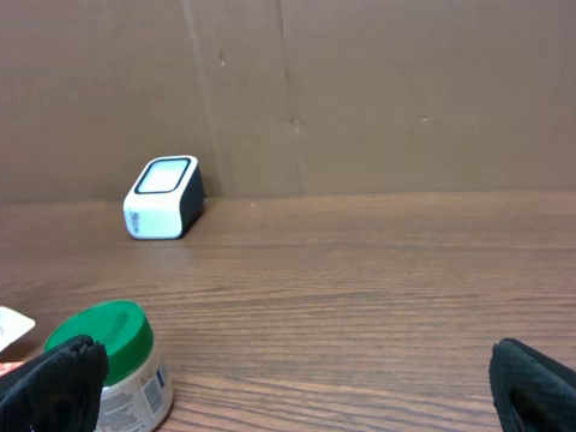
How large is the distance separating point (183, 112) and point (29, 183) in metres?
0.41

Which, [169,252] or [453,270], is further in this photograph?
[169,252]

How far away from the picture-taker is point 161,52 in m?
0.61

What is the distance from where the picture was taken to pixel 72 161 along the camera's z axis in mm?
760

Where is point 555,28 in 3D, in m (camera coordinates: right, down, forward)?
(0.330, -0.232, 0.460)

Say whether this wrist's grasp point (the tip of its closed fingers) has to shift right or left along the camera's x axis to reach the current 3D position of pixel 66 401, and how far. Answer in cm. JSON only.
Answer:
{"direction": "left", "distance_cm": 5.1}

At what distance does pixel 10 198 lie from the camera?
85.5 cm

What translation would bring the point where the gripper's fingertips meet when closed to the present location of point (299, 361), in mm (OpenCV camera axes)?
(6, 88, 233)

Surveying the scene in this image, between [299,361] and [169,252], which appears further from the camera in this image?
[169,252]

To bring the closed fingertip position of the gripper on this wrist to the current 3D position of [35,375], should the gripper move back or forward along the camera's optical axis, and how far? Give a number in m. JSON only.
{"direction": "back", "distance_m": 0.021}

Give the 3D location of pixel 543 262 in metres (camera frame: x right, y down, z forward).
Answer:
(0.270, 0.049, 0.398)

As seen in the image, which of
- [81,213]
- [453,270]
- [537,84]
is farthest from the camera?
[81,213]

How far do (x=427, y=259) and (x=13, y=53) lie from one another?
75.5cm

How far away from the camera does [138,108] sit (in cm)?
66.6

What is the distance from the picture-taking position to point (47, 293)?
1.596 feet

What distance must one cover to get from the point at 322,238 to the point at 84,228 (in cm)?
40.6

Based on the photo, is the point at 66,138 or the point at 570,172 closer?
the point at 570,172

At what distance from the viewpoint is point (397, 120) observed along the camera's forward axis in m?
0.56

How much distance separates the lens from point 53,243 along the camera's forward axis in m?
0.62

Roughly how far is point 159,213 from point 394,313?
35.4 cm

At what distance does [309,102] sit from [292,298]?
12.25 inches

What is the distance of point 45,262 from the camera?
0.56 meters

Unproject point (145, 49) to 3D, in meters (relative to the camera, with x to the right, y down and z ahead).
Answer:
(-0.221, -0.260, 0.615)

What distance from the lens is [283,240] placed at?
1.711 feet

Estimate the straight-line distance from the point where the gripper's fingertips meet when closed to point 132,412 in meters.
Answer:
0.23

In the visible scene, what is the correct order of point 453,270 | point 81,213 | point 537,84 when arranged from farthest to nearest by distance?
point 81,213 → point 537,84 → point 453,270

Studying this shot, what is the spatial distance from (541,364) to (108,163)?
777 millimetres
